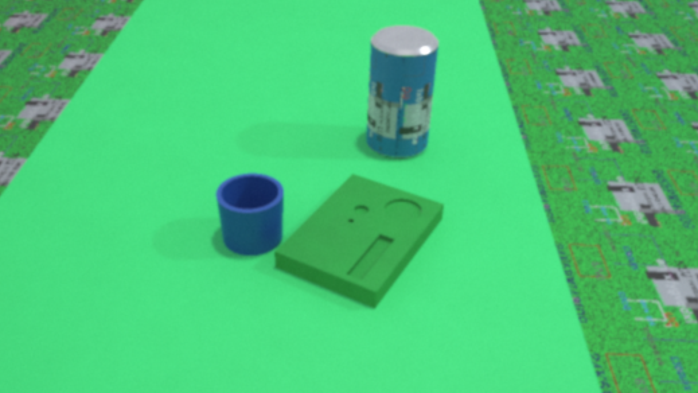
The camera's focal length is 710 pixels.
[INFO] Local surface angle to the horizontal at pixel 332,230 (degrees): 0
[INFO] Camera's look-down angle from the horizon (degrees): 36
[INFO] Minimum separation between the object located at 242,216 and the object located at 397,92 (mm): 150
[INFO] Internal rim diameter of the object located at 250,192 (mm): 49
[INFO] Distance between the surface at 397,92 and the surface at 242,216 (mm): 210
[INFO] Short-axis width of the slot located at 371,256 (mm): 14
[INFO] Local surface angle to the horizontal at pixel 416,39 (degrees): 0
